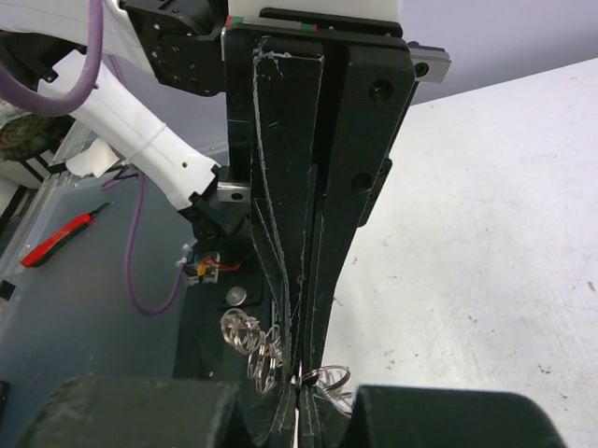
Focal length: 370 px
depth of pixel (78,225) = 71.4cm.
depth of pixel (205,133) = 75.4cm.
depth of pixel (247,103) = 12.7cm.
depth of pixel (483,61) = 64.0cm.
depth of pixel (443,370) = 38.1cm.
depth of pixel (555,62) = 64.2cm.
